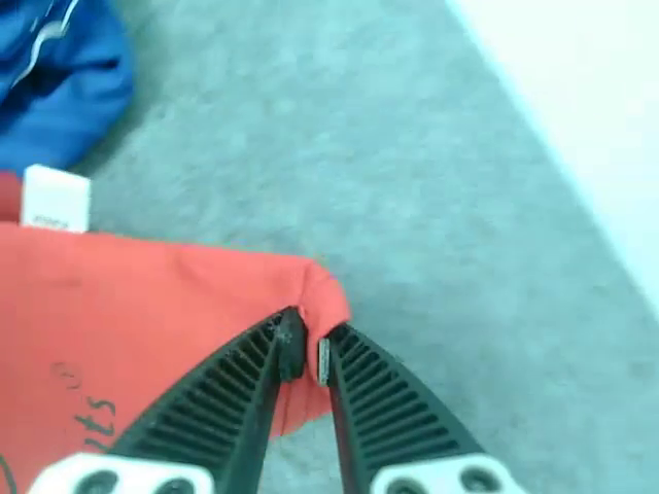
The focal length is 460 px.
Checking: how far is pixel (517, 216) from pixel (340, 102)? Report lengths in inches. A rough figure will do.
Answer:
6 inches.
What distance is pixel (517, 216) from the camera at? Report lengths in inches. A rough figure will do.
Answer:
14 inches.
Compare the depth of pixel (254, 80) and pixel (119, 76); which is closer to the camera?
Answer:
Pixel (119, 76).
